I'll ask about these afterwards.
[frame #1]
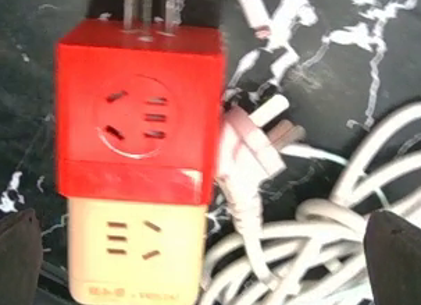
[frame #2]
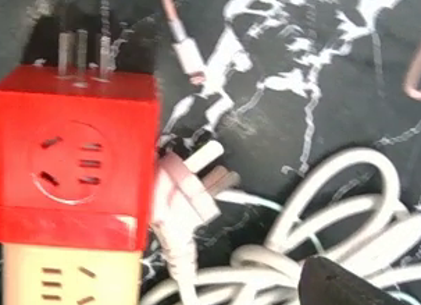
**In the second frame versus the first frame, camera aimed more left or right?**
Right.

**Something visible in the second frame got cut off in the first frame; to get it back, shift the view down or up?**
Up.

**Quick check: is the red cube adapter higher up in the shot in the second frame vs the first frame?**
No.

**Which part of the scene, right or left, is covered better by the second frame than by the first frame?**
Right.

